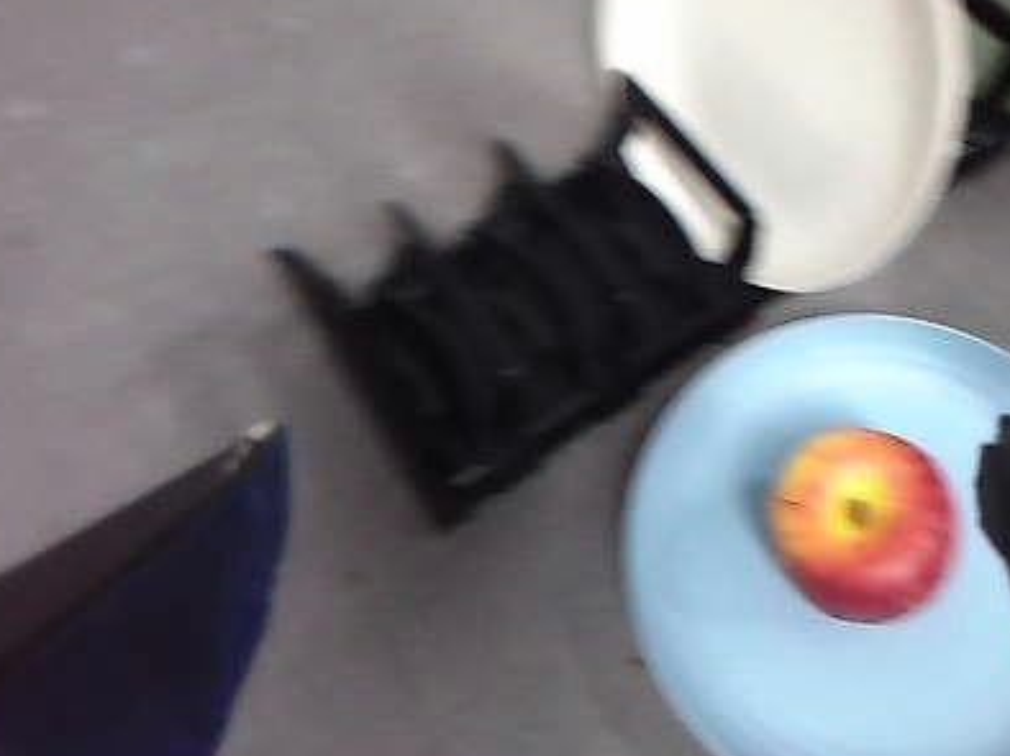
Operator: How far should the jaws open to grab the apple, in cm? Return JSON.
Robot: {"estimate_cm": 6.8}
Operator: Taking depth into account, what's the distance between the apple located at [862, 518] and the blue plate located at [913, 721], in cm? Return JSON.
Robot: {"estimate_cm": 8.3}
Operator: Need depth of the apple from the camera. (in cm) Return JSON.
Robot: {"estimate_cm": 43.6}
